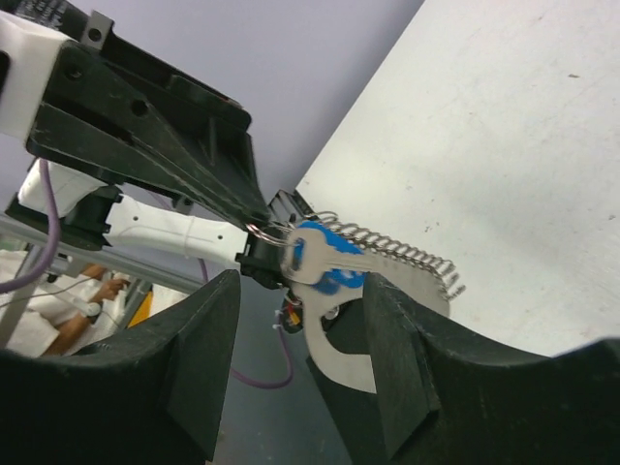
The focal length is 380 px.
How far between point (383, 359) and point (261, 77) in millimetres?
720

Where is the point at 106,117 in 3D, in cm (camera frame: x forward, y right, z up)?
(18.3, -9.8, 5.5)

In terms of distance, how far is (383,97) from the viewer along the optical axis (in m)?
0.711

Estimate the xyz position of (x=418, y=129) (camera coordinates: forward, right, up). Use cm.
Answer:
(60.0, 17.3, 16.1)

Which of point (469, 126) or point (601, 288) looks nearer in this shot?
point (601, 288)

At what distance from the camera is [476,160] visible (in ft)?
1.603

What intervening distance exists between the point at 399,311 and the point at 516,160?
42.3cm

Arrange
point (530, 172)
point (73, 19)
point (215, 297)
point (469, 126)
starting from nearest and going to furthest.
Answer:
point (215, 297), point (73, 19), point (530, 172), point (469, 126)

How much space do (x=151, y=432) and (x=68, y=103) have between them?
0.174 m

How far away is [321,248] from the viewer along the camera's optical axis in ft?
0.586

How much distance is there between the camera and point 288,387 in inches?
23.45

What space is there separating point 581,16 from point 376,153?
319 millimetres

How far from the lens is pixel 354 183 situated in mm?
676

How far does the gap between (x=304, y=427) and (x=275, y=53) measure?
2.127 ft

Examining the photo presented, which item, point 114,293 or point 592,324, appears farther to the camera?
point 114,293

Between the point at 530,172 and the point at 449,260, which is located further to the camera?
the point at 449,260

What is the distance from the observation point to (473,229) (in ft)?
1.486

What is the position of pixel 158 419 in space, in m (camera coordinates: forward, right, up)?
(0.066, -0.026, -0.033)

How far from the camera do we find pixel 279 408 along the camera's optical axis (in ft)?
1.939

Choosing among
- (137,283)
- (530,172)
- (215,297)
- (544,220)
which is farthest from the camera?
(137,283)

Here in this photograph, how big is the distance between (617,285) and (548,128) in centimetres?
19.4

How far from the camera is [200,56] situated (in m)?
0.683

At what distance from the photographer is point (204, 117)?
215mm
